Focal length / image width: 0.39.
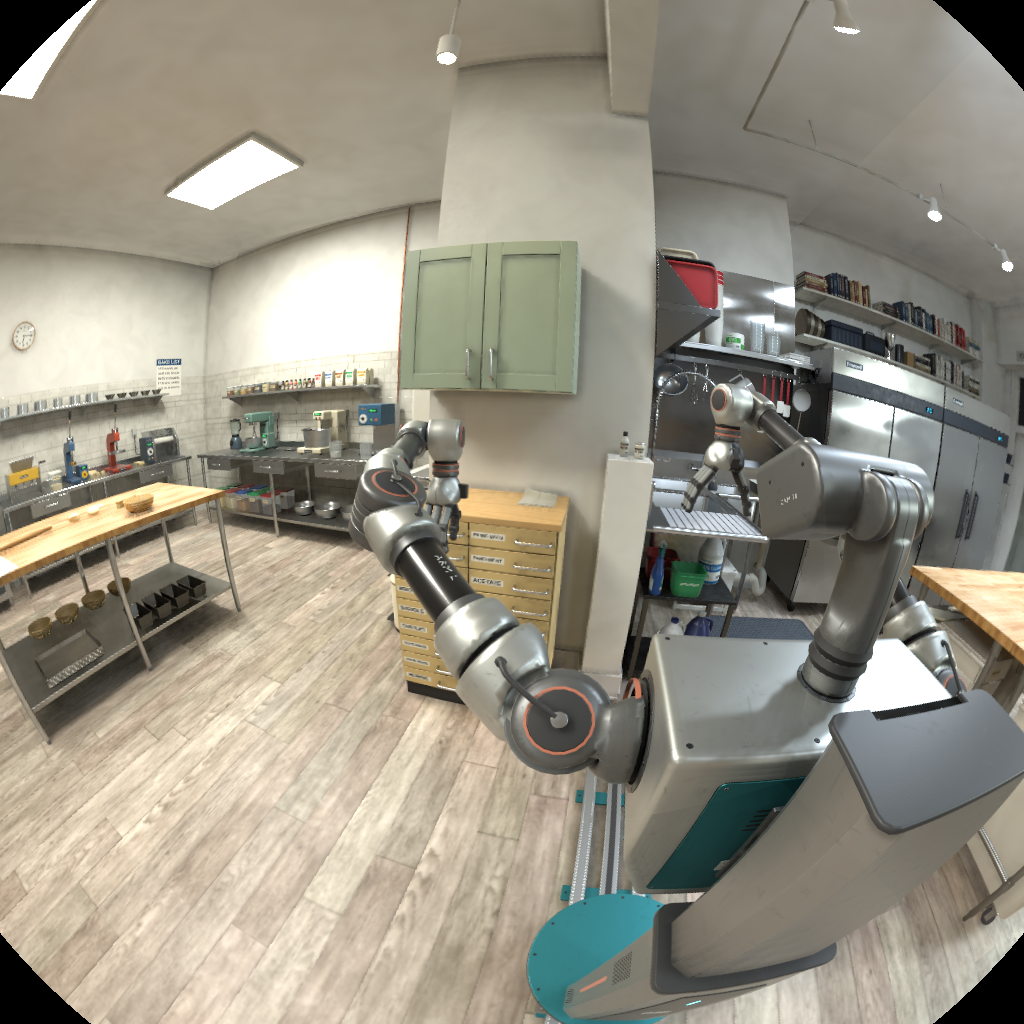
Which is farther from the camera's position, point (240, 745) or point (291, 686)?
point (291, 686)

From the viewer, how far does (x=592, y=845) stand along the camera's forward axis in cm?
105.1

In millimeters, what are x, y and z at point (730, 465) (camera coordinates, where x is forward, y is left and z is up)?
(708, -433, 92)

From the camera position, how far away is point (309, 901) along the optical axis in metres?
0.715

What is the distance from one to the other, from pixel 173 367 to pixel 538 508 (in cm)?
535.2

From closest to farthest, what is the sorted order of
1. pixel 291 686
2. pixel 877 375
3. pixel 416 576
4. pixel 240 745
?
pixel 416 576 → pixel 240 745 → pixel 291 686 → pixel 877 375

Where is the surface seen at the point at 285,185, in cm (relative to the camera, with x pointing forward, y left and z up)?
(234.4, 205.4, 296.1)

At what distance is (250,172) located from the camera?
190.2cm

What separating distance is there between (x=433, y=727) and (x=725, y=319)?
333.9 cm

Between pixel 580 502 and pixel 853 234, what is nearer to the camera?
pixel 580 502

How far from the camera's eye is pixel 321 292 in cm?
362.0

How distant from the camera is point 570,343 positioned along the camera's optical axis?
1.350 m

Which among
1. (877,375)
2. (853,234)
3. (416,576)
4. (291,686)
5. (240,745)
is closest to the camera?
(416,576)

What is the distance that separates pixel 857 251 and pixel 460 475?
448.2 centimetres

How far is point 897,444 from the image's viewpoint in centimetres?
199.4

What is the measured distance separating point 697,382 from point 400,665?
2.852 metres

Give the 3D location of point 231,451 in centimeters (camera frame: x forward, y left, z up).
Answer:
(391.8, 334.5, 72.1)

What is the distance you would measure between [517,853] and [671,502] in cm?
215.7

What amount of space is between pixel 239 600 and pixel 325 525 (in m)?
1.251

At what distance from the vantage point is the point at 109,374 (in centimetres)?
274.0

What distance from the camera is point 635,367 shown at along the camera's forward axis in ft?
5.286

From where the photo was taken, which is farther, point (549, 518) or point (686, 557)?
point (686, 557)

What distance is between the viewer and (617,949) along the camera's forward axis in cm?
52.6
